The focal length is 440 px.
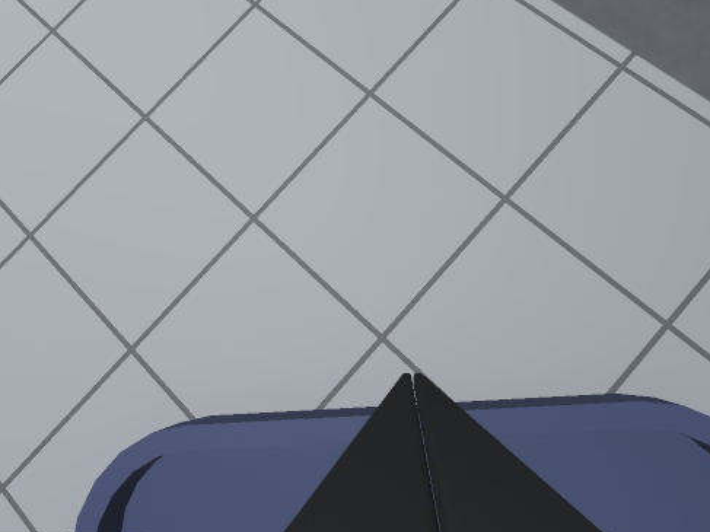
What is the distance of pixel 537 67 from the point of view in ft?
0.41

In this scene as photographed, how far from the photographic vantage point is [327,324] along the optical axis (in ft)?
0.41

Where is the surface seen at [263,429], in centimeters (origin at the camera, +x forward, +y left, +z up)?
(11.0, 2.2, -4.0)

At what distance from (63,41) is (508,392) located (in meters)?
0.18

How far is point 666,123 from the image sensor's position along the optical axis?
0.387ft

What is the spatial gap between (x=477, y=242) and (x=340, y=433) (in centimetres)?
6.2

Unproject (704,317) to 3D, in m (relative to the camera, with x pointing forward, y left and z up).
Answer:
(0.110, -0.090, -0.013)

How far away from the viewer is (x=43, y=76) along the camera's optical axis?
153 millimetres

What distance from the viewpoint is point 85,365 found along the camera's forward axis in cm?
13.5

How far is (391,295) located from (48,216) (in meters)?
0.11

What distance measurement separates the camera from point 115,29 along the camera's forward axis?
0.15 m

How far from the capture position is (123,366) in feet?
0.44

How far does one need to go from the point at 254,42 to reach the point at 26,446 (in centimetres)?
14.0

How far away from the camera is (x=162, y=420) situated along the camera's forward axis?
12.8cm

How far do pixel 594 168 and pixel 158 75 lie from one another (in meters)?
0.14

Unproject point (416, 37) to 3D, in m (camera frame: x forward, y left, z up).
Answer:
(0.134, -0.019, 0.072)

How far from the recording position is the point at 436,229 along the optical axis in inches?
4.88
